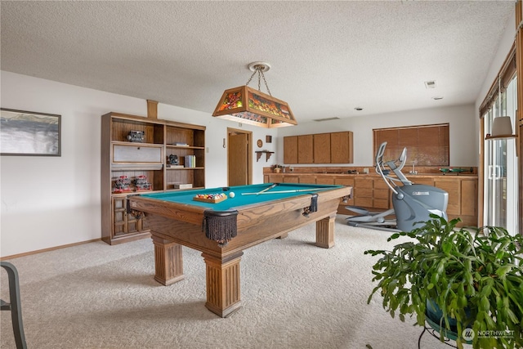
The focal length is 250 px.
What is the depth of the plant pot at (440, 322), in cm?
104.9
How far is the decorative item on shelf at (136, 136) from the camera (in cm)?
407.4
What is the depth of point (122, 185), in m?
4.031
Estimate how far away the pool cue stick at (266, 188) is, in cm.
365.8
